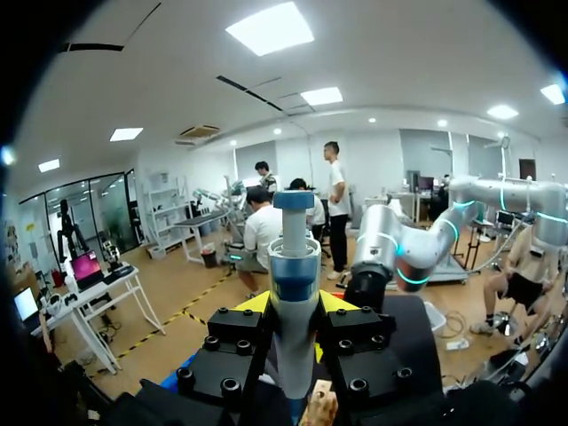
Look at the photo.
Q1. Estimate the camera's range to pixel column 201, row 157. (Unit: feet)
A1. Roughly 16.8 ft

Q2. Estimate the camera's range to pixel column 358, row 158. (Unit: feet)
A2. Roughly 15.6 ft

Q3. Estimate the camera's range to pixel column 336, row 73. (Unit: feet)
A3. Roughly 5.9 ft

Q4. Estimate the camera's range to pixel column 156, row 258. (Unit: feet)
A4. Roughly 10.8 ft

